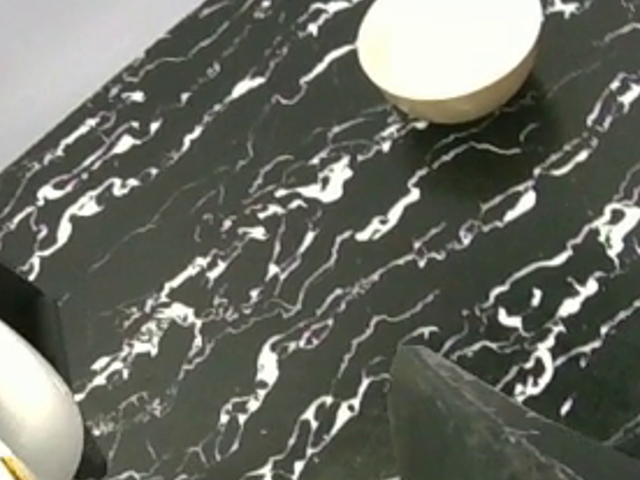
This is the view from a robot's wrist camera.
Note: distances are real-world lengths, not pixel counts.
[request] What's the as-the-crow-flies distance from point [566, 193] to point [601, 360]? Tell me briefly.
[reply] roughly 11.2 cm
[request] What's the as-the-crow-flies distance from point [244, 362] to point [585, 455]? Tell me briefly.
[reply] roughly 51.0 cm
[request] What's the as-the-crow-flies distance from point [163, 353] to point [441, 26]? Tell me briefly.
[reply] roughly 29.3 cm
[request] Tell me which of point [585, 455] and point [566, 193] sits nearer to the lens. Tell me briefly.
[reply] Point [585, 455].
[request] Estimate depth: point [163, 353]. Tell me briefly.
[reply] 62.1 cm, roughly.
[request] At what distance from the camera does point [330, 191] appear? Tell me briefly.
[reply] About 64.6 cm.
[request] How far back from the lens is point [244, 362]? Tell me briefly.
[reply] Its depth is about 59.9 cm.
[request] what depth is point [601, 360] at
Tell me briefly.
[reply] Estimated at 53.4 cm.
